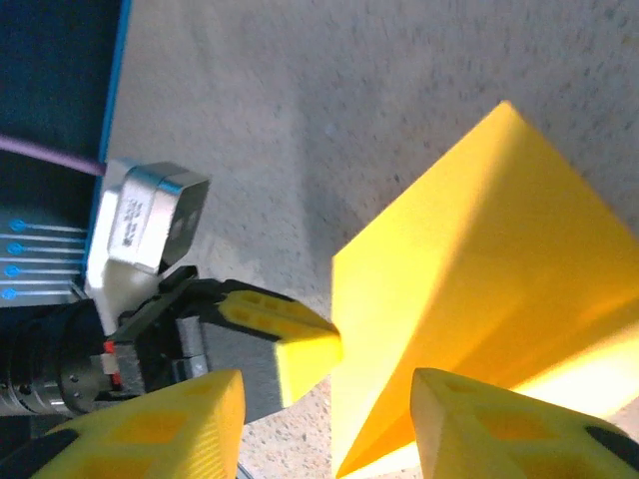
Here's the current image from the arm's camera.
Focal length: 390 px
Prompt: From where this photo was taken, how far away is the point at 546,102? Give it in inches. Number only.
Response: 7.4

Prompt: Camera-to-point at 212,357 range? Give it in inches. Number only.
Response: 6.9

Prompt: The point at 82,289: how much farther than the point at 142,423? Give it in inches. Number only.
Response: 22.5

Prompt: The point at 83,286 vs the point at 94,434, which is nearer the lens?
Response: point at 94,434

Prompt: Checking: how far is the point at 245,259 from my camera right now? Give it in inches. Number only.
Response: 13.4

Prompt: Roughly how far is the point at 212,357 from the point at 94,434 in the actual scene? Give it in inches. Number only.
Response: 4.5

